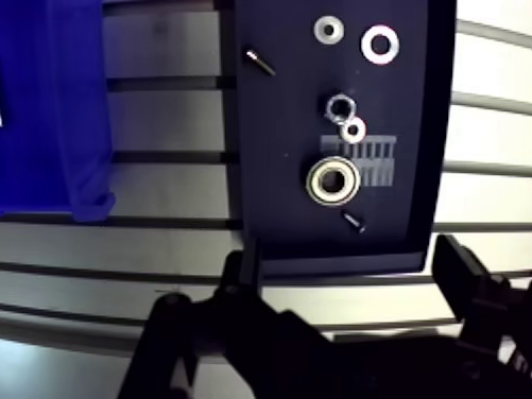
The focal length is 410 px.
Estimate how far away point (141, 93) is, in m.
0.244
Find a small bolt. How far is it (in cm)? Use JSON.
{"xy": [358, 225], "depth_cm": 27.5}
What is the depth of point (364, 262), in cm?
27.2
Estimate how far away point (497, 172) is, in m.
0.282
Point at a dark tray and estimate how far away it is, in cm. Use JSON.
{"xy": [311, 244], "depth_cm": 28.7}
